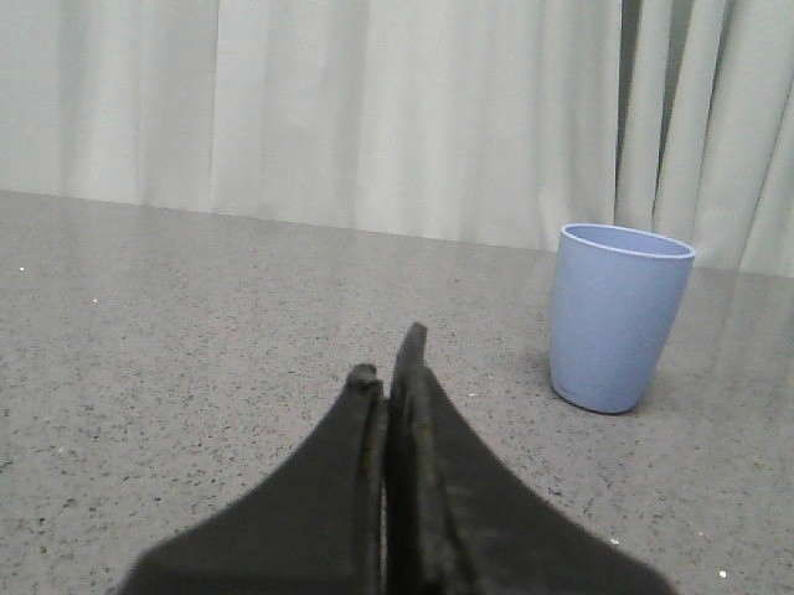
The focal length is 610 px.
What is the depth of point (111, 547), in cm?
23.0
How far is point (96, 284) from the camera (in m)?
0.492
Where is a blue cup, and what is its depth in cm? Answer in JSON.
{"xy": [622, 278], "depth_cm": 34.3}
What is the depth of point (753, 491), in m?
0.314
